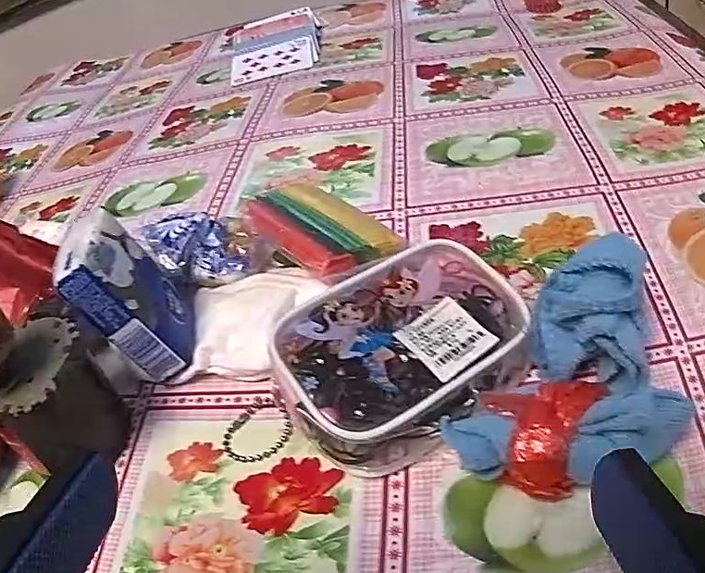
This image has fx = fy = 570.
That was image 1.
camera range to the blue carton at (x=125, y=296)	9 inches.
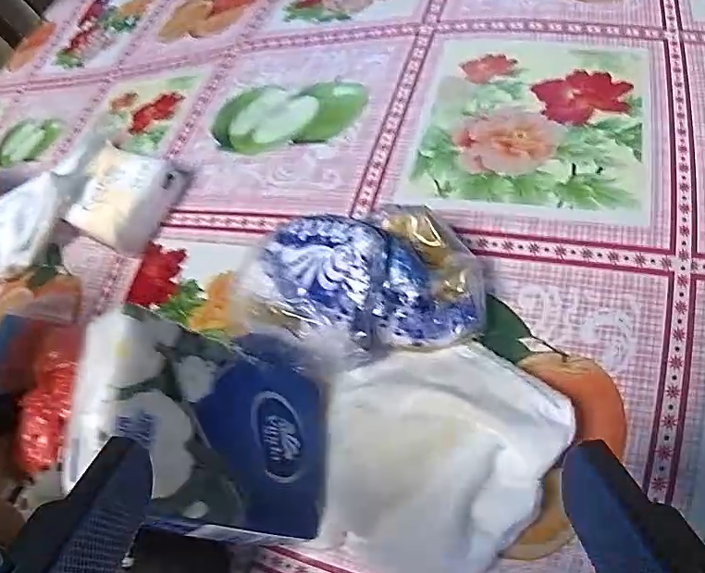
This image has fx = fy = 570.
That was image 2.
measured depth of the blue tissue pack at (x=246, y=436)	6 inches.
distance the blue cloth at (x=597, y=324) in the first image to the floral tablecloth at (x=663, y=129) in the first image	9 inches.
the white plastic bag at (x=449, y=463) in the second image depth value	6 inches.
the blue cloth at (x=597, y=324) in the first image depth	7 inches.
